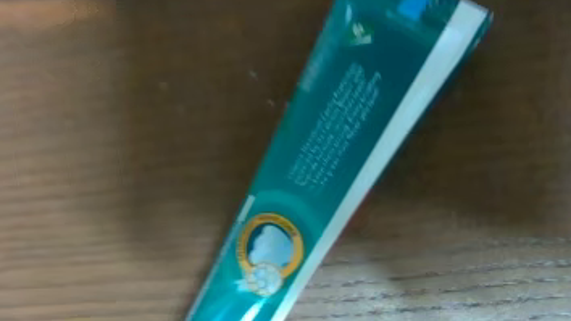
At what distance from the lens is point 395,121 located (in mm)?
111

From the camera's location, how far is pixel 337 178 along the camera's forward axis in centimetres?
11.3

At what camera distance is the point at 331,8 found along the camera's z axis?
12.0cm

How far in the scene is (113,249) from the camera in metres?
0.15

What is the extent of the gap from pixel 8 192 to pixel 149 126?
4.7 cm

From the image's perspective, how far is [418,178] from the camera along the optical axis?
0.406 ft

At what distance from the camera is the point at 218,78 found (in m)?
0.13

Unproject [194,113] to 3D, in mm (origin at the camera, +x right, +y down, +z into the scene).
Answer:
(-23, -12, 135)

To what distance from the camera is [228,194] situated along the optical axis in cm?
13.6

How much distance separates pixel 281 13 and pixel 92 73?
5.2 centimetres

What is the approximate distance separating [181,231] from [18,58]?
0.06 meters

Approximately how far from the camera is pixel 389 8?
11.2cm

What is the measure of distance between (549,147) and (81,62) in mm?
118

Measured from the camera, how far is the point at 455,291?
12.5 cm

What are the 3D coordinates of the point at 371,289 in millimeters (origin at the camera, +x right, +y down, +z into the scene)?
(22, 33, 131)

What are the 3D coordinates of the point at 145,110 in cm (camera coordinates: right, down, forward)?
(-3.6, -1.3, 13.9)

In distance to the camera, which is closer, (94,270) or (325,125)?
(325,125)

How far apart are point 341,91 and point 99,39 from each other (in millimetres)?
67

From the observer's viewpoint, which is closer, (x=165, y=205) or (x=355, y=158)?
(x=355, y=158)

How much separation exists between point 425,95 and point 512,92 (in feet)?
0.07

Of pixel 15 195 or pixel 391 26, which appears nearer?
pixel 391 26
